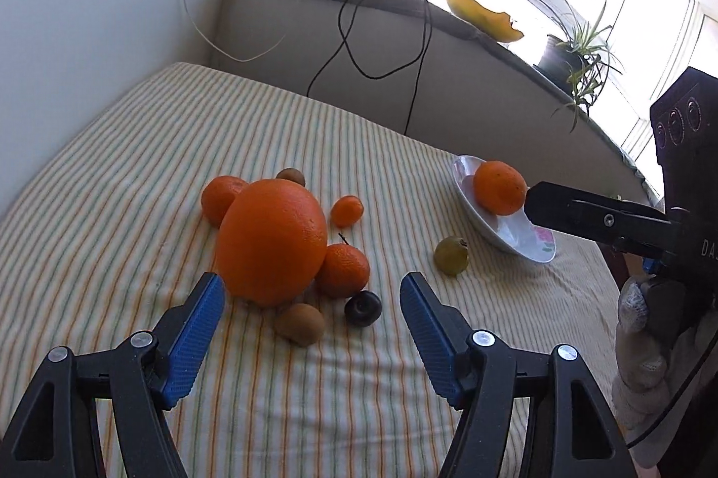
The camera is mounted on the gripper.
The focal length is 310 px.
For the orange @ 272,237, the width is 2.3 inches.
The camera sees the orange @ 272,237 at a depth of 6.1 inches.
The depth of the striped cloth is 5.3 inches.
